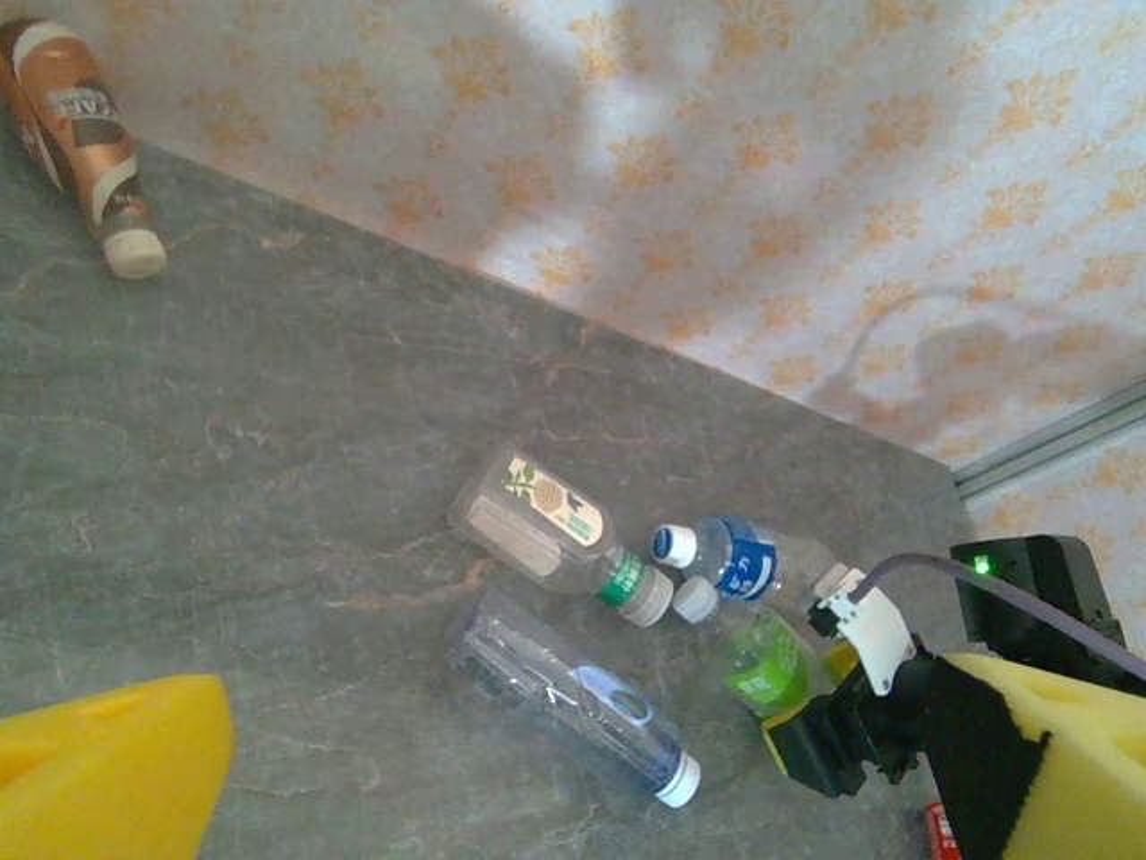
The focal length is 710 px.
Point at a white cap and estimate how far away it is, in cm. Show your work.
Location: (133, 251)
Edge pixels: (127, 229), (142, 276)
Size in the image = sqrt((142 - 127)^2 + (276 - 229)^2) = 49 px
Real size ≈ 3.0 cm
Depth = focal length * real size / size in the image = 710 * 3.0 / 49 = 43.5 cm
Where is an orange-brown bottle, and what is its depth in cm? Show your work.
Location: (68, 126)
Edge pixels: (42, 164), (122, 128)
Size in the image = sqrt((122 - 42)^2 + (164 - 128)^2) = 88 px
Real size ≈ 5.2 cm
Depth = focal length * real size / size in the image = 710 * 5.2 / 88 = 42.0 cm
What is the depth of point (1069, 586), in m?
0.385
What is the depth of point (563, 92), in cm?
49.8
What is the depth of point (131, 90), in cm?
49.3
